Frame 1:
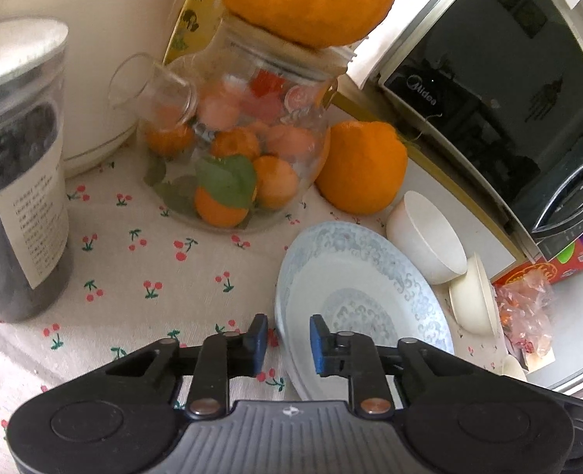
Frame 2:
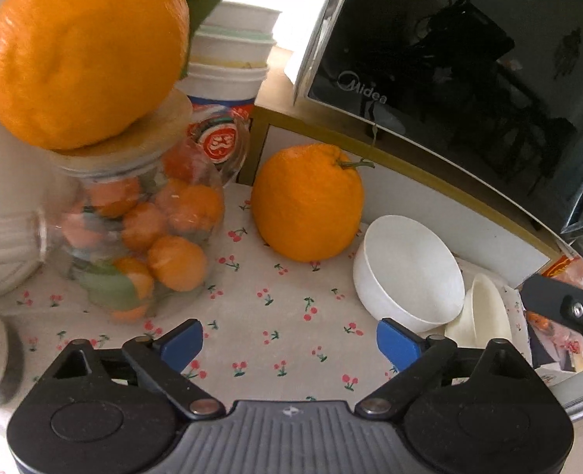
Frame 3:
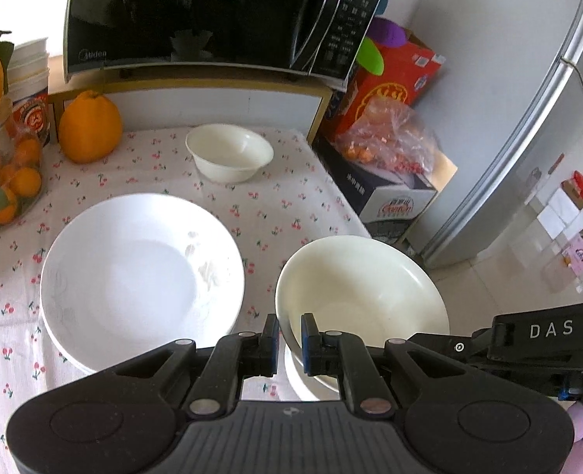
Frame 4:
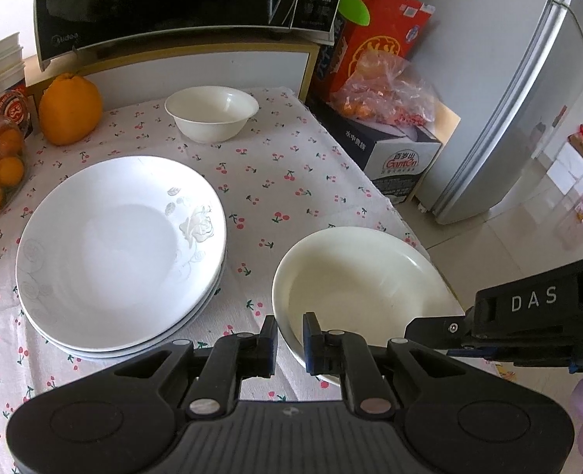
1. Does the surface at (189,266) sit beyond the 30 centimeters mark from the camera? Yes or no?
no
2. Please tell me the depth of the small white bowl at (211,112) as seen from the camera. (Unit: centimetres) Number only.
36.1
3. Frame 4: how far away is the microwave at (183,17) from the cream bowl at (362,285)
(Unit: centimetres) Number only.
40.0
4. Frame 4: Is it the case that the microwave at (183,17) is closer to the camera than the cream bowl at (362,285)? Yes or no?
no
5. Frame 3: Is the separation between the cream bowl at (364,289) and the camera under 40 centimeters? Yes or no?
yes
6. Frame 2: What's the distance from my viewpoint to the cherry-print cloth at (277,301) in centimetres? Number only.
22.2
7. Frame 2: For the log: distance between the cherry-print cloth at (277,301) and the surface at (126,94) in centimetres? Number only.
18.0
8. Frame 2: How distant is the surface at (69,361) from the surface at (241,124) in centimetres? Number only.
20.4
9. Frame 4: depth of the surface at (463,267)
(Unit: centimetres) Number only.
75.3
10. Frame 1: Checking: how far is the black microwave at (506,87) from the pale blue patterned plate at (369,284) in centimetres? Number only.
26.6
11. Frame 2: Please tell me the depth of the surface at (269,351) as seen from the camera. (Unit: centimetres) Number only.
19.6
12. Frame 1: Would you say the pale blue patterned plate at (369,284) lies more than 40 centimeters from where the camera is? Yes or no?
no
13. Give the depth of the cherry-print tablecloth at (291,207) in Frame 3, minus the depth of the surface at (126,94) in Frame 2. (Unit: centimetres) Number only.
29.7
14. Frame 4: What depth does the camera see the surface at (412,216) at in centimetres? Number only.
82.4
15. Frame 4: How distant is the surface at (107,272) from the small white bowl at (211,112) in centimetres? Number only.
26.2
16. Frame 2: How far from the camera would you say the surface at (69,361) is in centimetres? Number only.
6.7
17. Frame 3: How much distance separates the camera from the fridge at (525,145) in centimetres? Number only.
49.3
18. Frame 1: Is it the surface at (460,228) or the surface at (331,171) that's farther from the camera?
surface at (460,228)
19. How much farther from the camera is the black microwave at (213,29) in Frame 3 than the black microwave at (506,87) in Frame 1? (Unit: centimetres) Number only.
9.6
